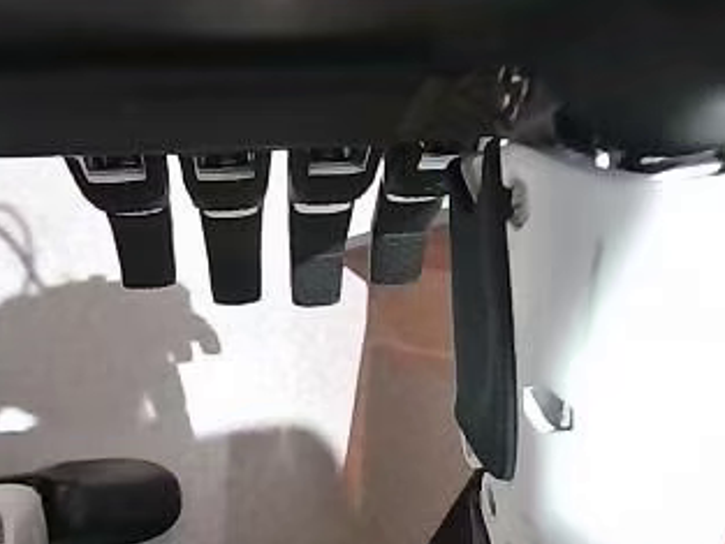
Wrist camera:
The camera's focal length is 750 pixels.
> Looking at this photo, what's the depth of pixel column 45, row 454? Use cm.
The depth is 51.1 cm.
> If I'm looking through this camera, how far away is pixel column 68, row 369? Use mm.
Around 530 mm.
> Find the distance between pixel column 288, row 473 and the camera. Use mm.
Estimated at 587 mm.
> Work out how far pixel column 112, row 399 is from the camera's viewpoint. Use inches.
About 21.2 in.
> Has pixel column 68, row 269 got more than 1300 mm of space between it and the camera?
no
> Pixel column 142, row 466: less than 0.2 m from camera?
no
